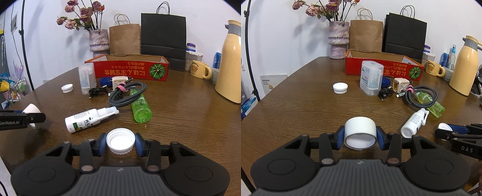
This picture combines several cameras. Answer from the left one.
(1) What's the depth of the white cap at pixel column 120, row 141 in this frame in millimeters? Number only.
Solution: 138
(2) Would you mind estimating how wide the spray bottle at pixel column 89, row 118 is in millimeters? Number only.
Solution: 29
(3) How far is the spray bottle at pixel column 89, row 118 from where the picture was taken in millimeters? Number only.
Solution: 184
